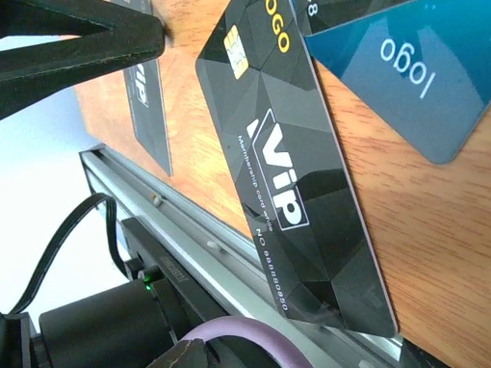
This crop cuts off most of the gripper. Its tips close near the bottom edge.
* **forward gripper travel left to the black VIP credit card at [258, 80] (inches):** 1.1
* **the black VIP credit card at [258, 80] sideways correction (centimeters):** 1.2 left
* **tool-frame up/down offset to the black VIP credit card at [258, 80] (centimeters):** 6.4 up
